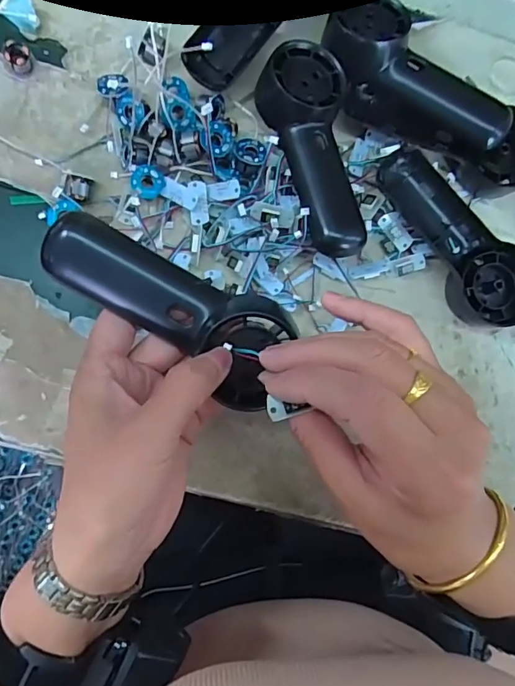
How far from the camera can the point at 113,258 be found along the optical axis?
0.832 ft

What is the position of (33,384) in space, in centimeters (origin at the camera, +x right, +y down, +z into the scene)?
(-15.5, 2.8, 33.4)

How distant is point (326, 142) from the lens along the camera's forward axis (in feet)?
1.12

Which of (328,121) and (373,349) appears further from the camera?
(328,121)

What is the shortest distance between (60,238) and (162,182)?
113 mm

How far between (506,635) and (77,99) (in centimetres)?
42.8

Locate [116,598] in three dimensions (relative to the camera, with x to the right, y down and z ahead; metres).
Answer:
(-0.070, 0.127, 0.241)

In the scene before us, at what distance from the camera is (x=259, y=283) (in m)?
0.35

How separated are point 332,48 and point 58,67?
198 millimetres

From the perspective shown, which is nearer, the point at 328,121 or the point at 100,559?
the point at 100,559

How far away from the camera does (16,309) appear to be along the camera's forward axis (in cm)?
33.7

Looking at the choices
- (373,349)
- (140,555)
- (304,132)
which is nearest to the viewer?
(373,349)

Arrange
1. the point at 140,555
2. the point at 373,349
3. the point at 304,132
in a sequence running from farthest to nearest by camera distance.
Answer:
the point at 304,132 > the point at 140,555 > the point at 373,349

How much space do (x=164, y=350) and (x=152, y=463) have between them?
0.08 metres

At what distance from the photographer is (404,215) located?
1.183ft

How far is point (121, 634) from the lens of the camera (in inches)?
10.31

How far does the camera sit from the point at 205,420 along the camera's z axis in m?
0.34

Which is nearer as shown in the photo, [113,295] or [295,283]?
[113,295]

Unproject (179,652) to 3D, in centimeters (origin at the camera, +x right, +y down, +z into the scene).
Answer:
(-4.2, 16.4, 25.7)

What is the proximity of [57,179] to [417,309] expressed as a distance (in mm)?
281

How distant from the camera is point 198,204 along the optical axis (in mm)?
341

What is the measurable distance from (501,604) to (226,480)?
182 mm

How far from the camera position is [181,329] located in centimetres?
26.4
